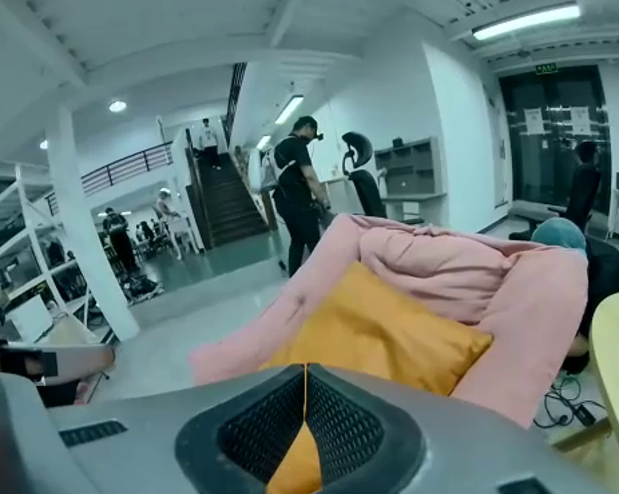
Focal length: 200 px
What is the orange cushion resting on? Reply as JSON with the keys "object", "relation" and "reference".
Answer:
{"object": "orange cushion", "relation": "on", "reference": "pink sofa"}
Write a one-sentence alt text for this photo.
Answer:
A gripper points toward a pink sofa with an orange cushion in a large white room where several people are standing.
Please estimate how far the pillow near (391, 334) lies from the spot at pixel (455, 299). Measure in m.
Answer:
0.14 m
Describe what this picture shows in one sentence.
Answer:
A wide-angle view over a grey gripper shows a pink padded seat holding an orange cushion, with people, office chairs and a dark staircase in the open white room behind it.
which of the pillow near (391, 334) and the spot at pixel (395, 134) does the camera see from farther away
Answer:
The spot at pixel (395, 134)
